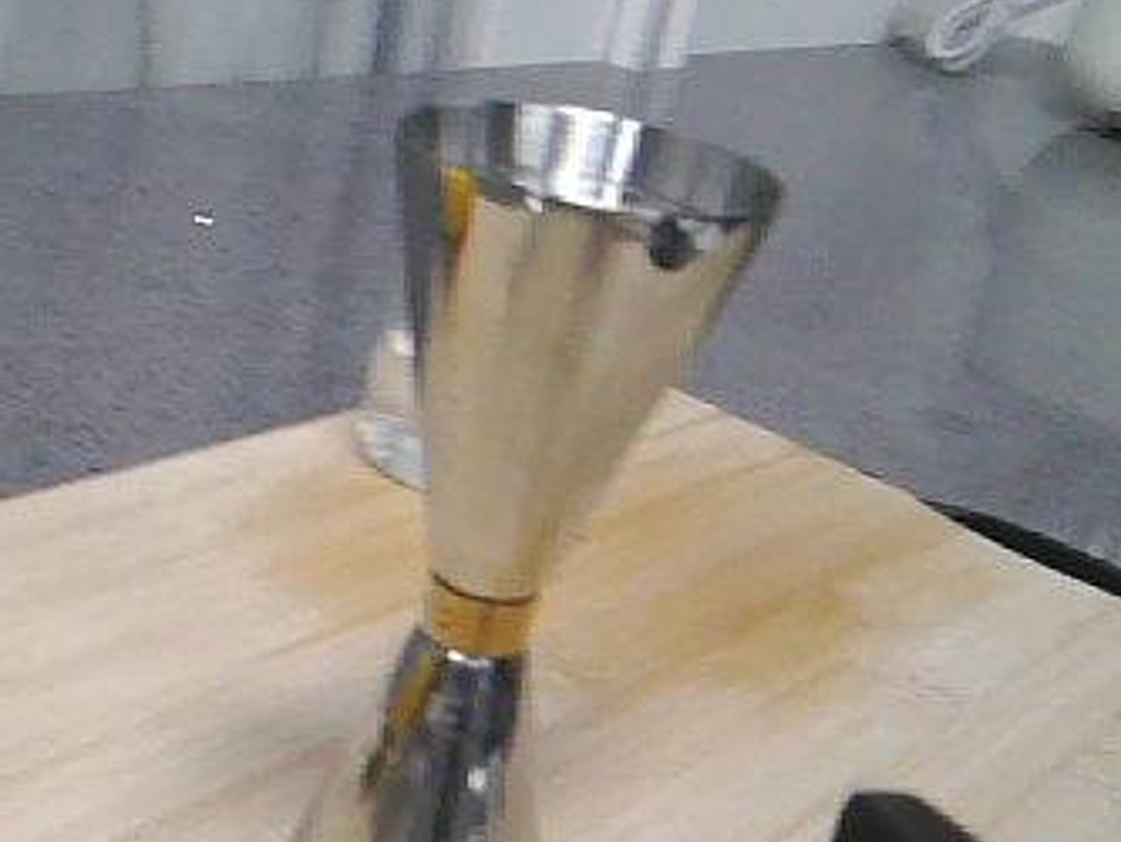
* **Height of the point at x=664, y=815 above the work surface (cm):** 0.0
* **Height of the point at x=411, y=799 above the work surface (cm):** 2.7
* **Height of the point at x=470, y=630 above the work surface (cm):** 5.1
